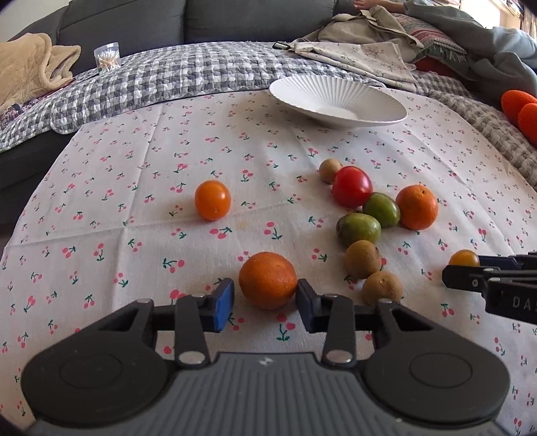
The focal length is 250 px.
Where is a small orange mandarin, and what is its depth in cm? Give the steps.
Location: (267, 280)
Opposite edges: (249, 258), (288, 303)
Size in the image = √((288 - 249)² + (303 - 258)²) = 60 px
Real size ≈ 3.6 cm
Distance from the camera = focal length · real size / size in the image = 250 · 3.6 / 60 = 15.0 cm
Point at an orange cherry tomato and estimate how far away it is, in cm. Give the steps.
Location: (212, 200)
Opposite edges: (206, 180), (219, 219)
Size in the image = √((219 - 206)² + (219 - 180)²) = 41 px
Real size ≈ 3.4 cm
Distance from the camera = focal length · real size / size in the image = 250 · 3.4 / 41 = 20.7 cm
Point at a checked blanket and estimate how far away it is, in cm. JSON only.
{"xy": [175, 77], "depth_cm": 39.5}
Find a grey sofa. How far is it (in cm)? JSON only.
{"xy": [234, 20], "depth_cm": 67.4}
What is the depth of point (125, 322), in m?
0.078
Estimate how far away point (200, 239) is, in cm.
19.6
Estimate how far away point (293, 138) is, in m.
0.301
